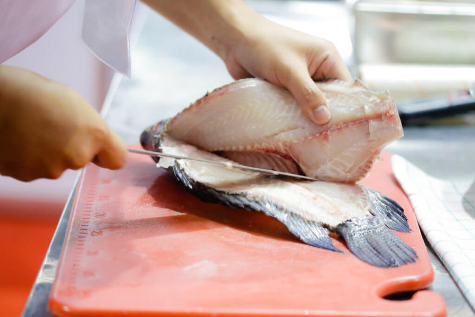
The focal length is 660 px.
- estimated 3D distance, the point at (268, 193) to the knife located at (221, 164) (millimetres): 73
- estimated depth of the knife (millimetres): 754
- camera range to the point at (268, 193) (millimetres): 712
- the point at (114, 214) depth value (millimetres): 721
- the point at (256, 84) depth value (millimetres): 779
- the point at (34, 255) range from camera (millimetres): 764
